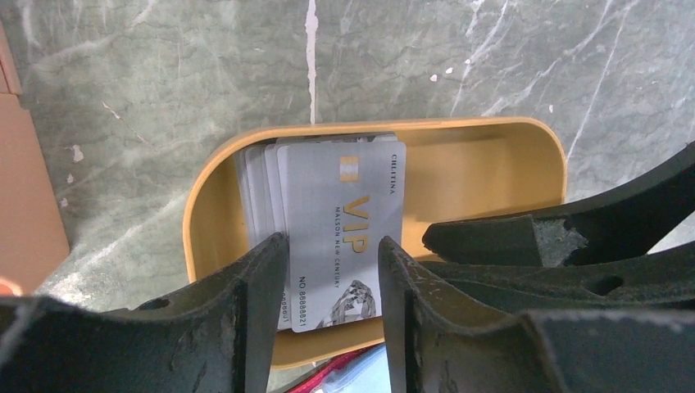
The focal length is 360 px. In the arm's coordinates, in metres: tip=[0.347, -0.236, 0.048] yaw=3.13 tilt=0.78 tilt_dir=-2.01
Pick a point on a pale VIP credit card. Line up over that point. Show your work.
Pale VIP credit card: pixel (346, 176)
Spot straight below the gripper: (327, 235)
Error right in the image ≈ 0.009 m
Error up in the image ≈ 0.026 m
Image right, in the arm's axes = (cos(yaw), sin(yaw)) = (cos(3.13), sin(3.13)) = (-1.000, 0.012)
Image up, in the arm's axes = (-sin(yaw), cos(yaw)) = (-0.012, -1.000)
Move = error right · image right + error up · image up = 0.009 · (-1.000, 0.012) + 0.026 · (-0.012, -1.000) = (-0.009, -0.026) m
New position = tip + move = (0.347, -0.236) + (-0.009, -0.026) = (0.338, -0.262) m
Length of the move = √((-0.009)² + (-0.026)²) = 0.028 m
Lined up already (within 0.02 m)? 0.028 ≥ 0.02, so no
